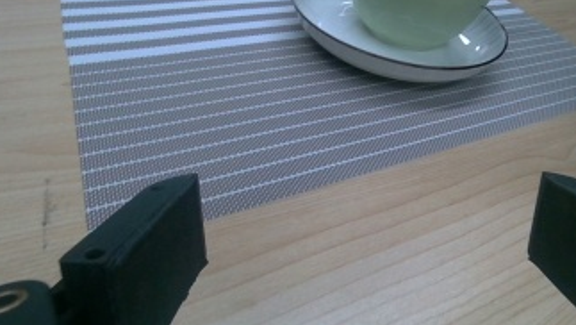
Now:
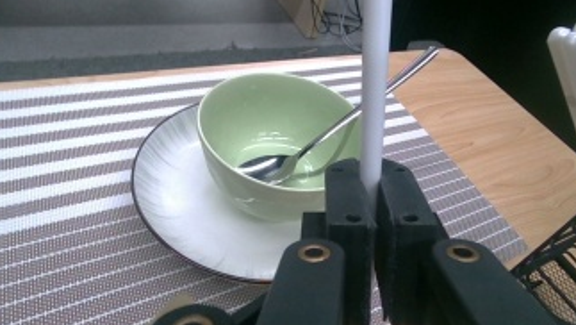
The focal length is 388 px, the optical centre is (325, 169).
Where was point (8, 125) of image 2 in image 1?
out of view
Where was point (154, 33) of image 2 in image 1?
hidden
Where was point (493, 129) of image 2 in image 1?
out of view
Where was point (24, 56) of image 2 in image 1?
hidden
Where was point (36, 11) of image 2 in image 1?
out of view
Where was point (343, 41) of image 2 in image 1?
hidden
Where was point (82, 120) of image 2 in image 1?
out of view
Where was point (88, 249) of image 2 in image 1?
[269, 62]
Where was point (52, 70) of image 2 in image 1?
hidden
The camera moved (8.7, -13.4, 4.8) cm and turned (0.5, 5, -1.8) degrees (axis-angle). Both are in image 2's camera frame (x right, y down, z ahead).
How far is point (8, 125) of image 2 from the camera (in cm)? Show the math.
Same point in image 1: out of view, so can't triangulate
Depth by eye ≈ 29.8 cm
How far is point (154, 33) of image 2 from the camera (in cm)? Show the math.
Same point in image 1: hidden, so can't triangulate
Depth by eye ≈ 143.5 cm
